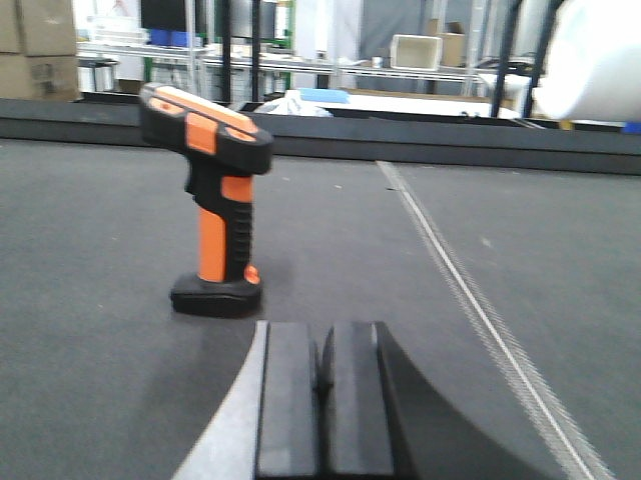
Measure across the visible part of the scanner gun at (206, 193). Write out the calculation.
Real span ~ 18.0 cm
Edge pixels: (206, 100), (206, 315)
Span in pixels = 315 - 100 = 215 px
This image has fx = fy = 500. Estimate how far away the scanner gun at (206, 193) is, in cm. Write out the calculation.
Depth = focal length * real span / span in pixels = 500 * 18.0 / 215 = 41.9 cm
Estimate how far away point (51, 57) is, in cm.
107.1
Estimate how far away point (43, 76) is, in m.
1.045
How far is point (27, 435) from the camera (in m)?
0.295
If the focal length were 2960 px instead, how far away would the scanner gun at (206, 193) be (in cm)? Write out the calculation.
Depth = focal length * real span / span in pixels = 2960 * 18.0 / 215 = 247.8 cm
